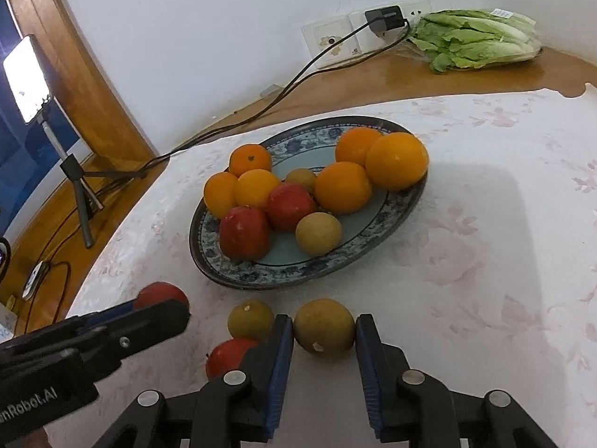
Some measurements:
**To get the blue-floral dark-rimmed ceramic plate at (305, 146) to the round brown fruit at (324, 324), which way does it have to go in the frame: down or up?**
down

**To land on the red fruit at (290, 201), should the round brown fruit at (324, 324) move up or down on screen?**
up

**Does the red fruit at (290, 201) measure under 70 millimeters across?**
yep

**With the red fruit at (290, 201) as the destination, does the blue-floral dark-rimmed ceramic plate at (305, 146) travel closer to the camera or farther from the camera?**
closer

